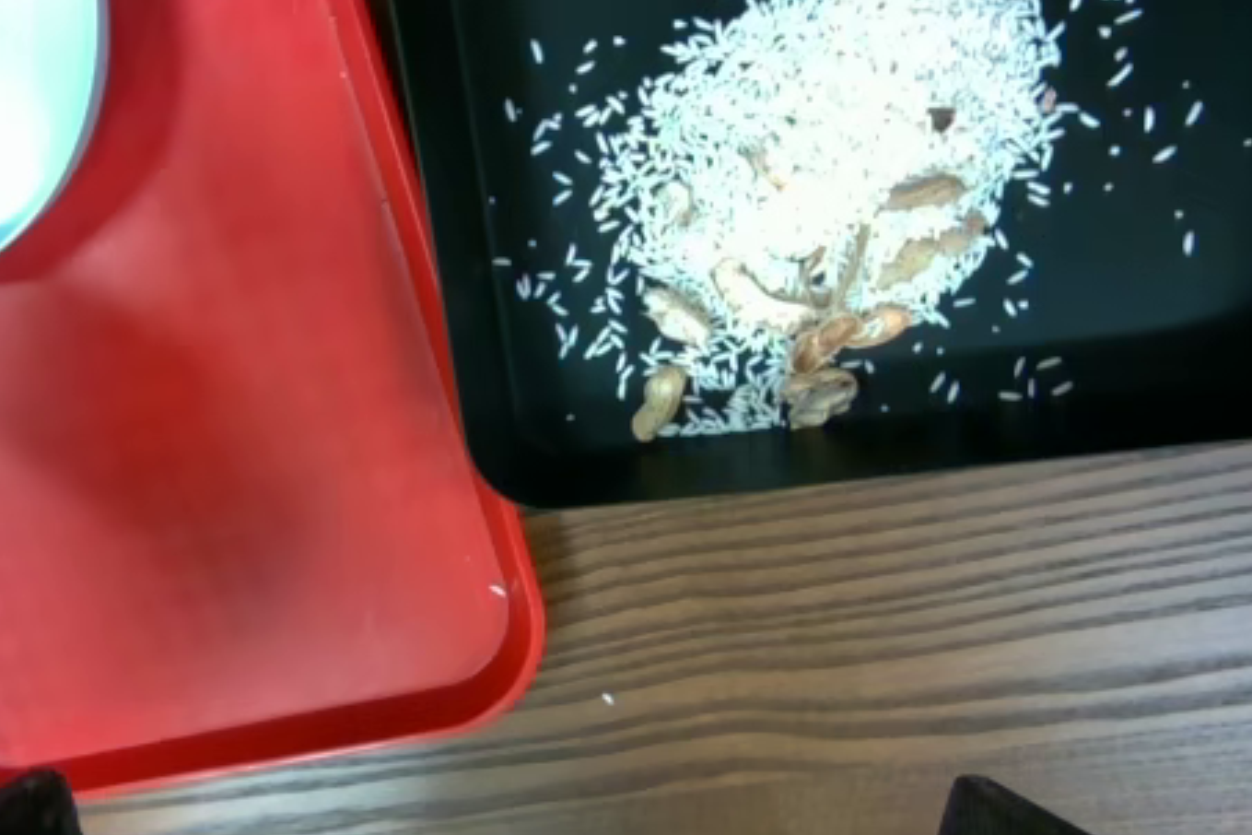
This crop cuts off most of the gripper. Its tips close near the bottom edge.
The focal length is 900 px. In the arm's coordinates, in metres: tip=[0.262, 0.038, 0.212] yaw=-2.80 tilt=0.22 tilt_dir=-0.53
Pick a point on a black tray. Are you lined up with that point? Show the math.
Black tray: pixel (1222, 346)
Spot straight below the gripper: (600, 426)
Error right in the image ≈ 0.185 m
Error up in the image ≈ 0.032 m
Image right, in the arm's axes = (cos(yaw), sin(yaw)) = (cos(-2.80), sin(-2.80)) = (-0.942, -0.335)
Image up, in the arm's axes = (-sin(yaw), cos(yaw)) = (0.335, -0.942)
Move = error right * image right + error up * image up = 0.185 * (-0.942, -0.335) + 0.032 * (0.335, -0.942) = (-0.164, -0.092) m
Target = tip + move = (0.262, 0.038) + (-0.164, -0.092) = (0.098, -0.054) m
Distance to move = sqrt((-0.164)^2 + (-0.092)^2) = 0.188 m
Lined up (within 0.02 m)? 0.188 >= 0.02, so no
